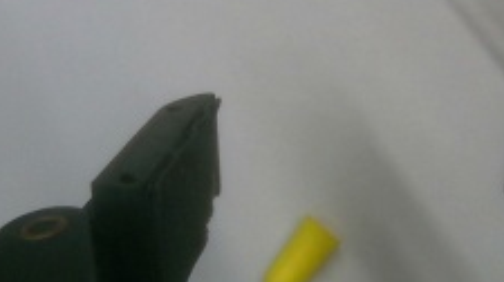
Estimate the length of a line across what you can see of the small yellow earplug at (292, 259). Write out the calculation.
Real size ≈ 1.1 cm
Endpoints: (281, 251), (313, 275)
Size in the image = √((313 - 281)² + (275 - 251)²) = 40 px
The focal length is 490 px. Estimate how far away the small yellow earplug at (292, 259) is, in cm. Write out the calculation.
Distance from the camera = focal length × real size / size in the image = 490 × 1.1 / 40 = 13.5 cm
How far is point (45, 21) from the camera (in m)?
0.168
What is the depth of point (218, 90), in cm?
16.0
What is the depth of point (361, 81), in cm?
16.1
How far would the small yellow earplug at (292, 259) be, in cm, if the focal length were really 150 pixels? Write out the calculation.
Distance from the camera = focal length × real size / size in the image = 150 × 1.1 / 40 = 4.1 cm
